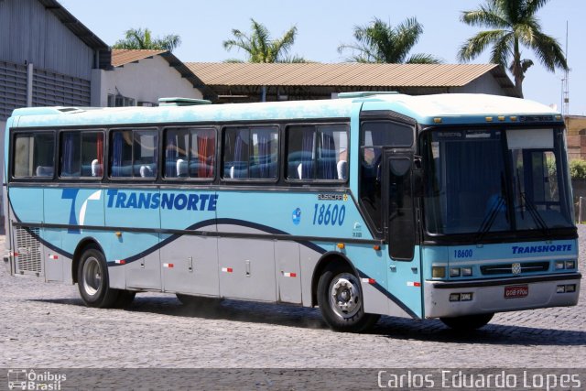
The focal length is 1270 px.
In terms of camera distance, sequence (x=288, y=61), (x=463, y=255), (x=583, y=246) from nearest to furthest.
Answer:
1. (x=463, y=255)
2. (x=583, y=246)
3. (x=288, y=61)

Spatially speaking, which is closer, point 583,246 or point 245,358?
point 245,358

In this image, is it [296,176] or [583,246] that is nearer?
[296,176]

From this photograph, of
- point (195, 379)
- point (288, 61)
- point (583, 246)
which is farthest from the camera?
point (288, 61)

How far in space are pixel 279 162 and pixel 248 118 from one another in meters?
0.92

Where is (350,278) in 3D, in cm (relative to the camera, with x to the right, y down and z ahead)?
(70, 103, 1563)

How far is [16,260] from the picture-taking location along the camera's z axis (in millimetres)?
20922

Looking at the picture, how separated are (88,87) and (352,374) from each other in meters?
35.3

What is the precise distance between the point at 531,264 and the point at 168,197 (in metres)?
5.75

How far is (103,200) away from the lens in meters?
19.4

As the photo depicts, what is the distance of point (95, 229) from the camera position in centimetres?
1961

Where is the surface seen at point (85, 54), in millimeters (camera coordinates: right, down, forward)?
(-7338, -4989, 44938)

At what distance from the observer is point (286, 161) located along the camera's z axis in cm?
1656

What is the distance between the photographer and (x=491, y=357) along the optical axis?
508 inches

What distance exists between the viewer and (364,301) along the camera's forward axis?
50.1 feet

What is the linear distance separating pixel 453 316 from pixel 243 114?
180 inches

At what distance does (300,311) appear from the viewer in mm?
18844

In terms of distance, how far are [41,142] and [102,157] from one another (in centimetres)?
166

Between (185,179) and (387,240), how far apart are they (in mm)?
4141

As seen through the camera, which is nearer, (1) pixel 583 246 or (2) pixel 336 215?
(2) pixel 336 215

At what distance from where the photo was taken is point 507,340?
48.8 feet

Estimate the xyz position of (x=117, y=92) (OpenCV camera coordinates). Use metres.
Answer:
(-6.45, -3.77, 46.72)

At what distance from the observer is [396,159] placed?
15.0 meters
